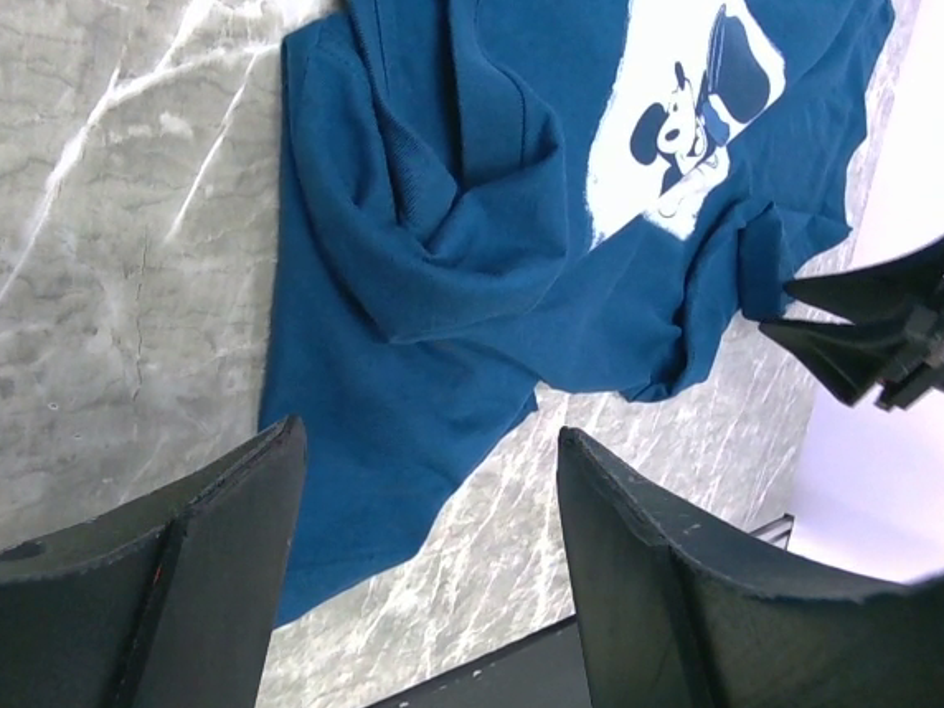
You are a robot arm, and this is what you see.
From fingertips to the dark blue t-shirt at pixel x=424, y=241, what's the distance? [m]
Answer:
Roughly 0.080 m
